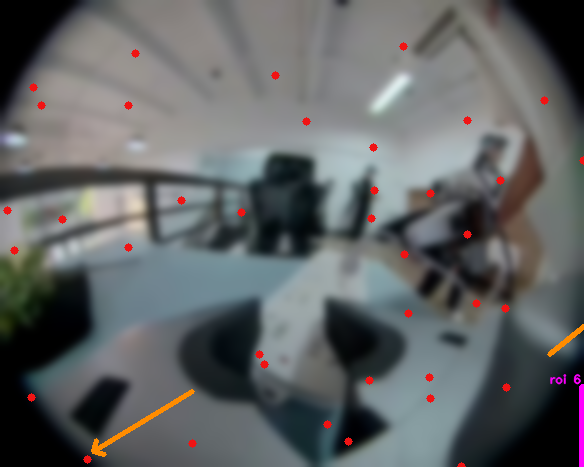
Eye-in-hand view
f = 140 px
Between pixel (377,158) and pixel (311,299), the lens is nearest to pixel (311,299).
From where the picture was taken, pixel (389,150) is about 9.8 ft away.
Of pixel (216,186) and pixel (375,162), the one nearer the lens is pixel (216,186).
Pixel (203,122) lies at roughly 9.2 ft from the camera.
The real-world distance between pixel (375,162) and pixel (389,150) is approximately 1.9 ft.
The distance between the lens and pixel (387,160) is 10.0 ft.
